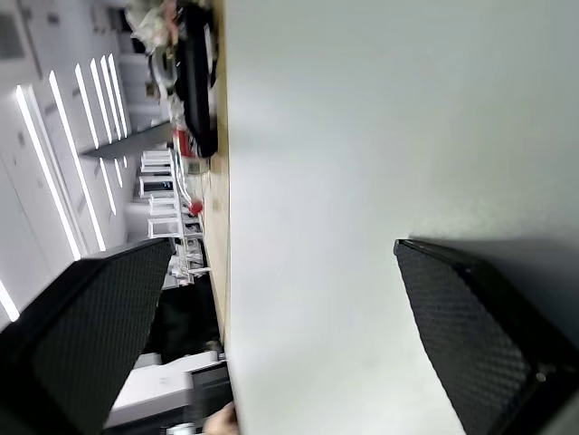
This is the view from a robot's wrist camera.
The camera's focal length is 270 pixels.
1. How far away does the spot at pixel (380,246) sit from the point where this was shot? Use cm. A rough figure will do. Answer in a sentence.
From the lens, the spot at pixel (380,246) is about 10 cm away.
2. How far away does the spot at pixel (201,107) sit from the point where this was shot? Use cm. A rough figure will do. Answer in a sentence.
From the lens, the spot at pixel (201,107) is about 41 cm away.
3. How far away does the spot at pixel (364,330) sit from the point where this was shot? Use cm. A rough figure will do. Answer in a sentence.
From the lens, the spot at pixel (364,330) is about 12 cm away.
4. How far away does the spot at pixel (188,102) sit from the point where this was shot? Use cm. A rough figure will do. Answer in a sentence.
From the lens, the spot at pixel (188,102) is about 41 cm away.
